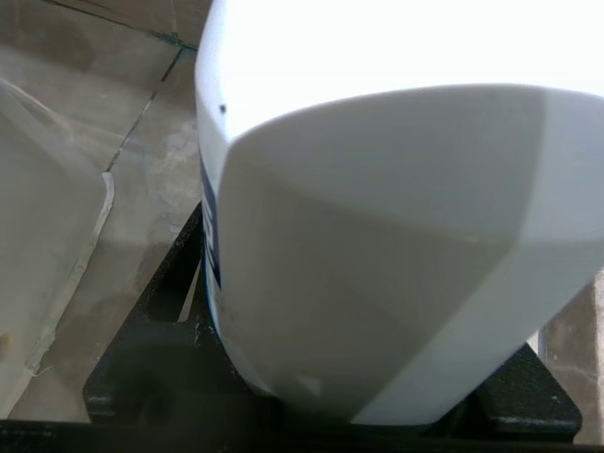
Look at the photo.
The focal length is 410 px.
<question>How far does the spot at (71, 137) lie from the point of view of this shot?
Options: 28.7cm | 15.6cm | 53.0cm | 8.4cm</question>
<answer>28.7cm</answer>
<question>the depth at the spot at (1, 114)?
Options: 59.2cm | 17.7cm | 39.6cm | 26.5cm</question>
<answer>17.7cm</answer>
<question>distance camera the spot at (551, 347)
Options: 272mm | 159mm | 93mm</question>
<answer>272mm</answer>
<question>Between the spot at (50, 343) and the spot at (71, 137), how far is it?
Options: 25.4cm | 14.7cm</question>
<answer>14.7cm</answer>
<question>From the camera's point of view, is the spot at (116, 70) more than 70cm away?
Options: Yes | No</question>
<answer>No</answer>
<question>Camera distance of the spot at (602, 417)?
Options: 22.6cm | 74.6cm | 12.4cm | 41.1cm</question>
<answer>22.6cm</answer>
